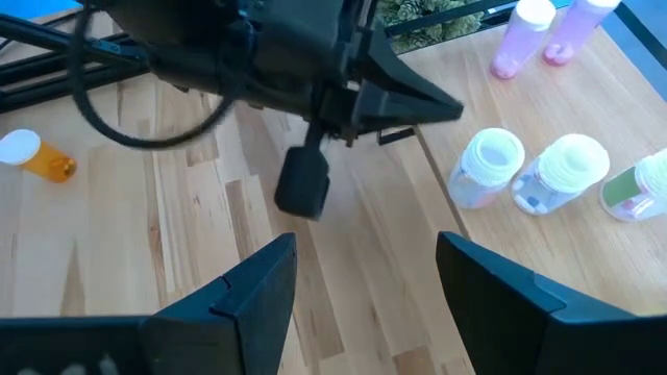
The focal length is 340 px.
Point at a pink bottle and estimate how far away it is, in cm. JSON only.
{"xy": [534, 19], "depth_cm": 23.3}
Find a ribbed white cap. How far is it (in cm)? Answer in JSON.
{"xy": [573, 167], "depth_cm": 20.6}
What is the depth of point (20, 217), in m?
0.425
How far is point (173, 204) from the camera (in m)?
0.421
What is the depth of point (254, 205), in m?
0.414
